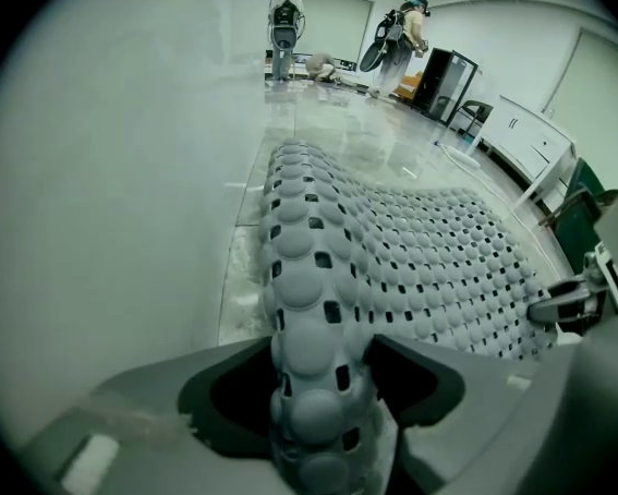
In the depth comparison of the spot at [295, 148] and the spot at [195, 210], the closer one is the spot at [195, 210].
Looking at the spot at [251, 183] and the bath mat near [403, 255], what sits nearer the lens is the bath mat near [403, 255].
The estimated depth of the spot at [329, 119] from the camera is 49.8 centimeters.
